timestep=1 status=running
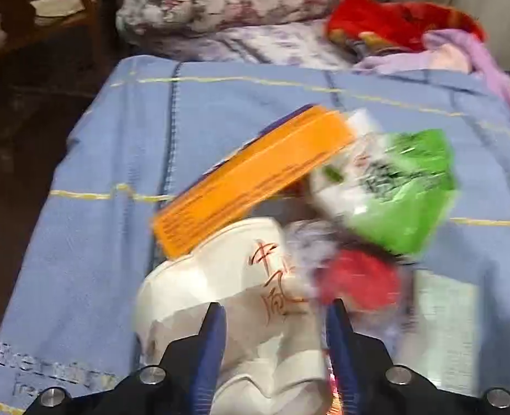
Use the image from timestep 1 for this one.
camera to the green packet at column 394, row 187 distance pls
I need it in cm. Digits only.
16.7
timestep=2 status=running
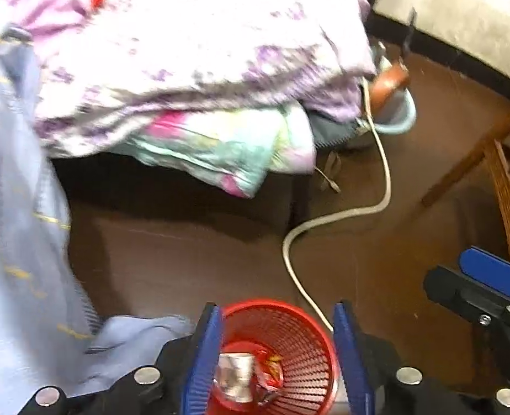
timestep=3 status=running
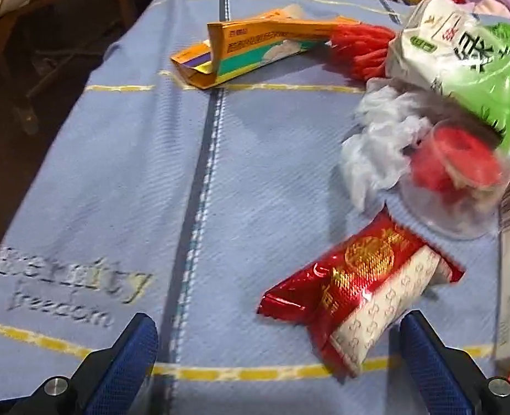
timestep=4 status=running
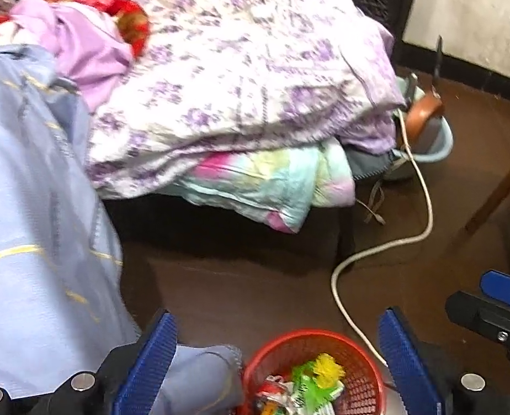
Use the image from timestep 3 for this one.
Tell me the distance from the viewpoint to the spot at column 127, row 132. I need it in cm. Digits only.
17.4
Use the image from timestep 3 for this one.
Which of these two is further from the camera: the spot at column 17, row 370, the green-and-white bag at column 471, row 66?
green-and-white bag at column 471, row 66
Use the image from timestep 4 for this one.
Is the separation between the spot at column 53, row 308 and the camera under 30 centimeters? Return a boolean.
true
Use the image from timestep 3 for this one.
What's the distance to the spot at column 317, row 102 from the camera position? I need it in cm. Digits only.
18.7
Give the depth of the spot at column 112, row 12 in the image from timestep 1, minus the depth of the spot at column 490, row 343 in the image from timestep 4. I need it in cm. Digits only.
66.3
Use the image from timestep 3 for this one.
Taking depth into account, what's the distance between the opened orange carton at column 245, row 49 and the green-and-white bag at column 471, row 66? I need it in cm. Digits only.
11.7
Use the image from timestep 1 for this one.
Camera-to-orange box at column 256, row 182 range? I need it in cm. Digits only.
15.5
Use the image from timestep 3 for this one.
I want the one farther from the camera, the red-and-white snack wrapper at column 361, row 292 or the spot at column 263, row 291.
spot at column 263, row 291
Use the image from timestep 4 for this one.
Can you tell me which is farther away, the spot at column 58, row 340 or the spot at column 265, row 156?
spot at column 265, row 156
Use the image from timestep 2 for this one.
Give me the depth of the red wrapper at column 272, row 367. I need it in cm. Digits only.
54.0
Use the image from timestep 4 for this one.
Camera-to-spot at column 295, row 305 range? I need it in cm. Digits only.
67.3
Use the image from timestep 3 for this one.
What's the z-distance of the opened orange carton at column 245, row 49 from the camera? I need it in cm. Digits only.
17.3
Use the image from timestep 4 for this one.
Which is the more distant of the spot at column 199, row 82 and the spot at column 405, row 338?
spot at column 199, row 82
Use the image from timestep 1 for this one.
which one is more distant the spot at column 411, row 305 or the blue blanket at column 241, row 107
blue blanket at column 241, row 107
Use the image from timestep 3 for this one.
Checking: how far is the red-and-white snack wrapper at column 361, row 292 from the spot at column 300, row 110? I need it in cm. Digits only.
11.6
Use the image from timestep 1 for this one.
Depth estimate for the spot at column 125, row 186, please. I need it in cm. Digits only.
23.3
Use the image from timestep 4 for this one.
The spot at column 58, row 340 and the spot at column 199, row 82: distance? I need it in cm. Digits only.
40.6
